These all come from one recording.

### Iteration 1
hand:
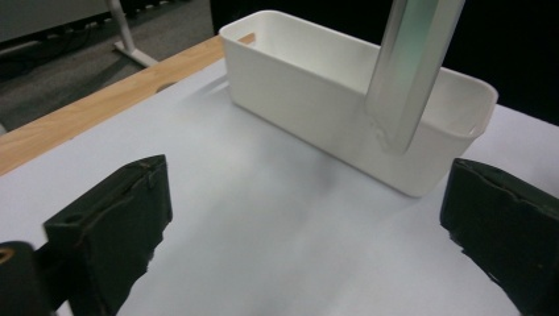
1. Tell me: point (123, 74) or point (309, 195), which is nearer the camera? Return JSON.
{"answer": "point (309, 195)"}

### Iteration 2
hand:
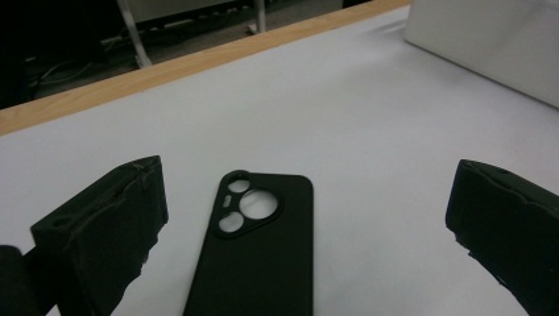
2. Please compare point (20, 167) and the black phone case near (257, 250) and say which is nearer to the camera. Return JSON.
{"answer": "black phone case near (257, 250)"}
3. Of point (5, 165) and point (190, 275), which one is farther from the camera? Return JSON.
{"answer": "point (5, 165)"}

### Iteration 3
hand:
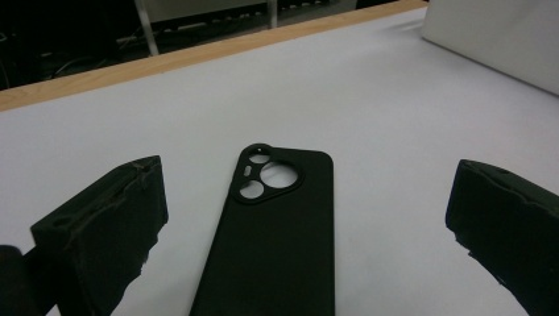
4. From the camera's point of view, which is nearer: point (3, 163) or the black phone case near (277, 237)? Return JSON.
{"answer": "black phone case near (277, 237)"}
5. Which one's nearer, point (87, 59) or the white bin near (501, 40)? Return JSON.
{"answer": "white bin near (501, 40)"}
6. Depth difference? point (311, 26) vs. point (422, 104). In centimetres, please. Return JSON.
{"answer_cm": 20.8}
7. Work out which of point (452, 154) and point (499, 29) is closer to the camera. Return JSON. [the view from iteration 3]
{"answer": "point (452, 154)"}
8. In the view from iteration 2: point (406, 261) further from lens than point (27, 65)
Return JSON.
{"answer": false}
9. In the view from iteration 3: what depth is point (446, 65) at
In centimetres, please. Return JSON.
{"answer_cm": 37.5}
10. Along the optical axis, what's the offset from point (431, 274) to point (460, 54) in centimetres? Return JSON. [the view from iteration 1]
{"answer_cm": 39.4}
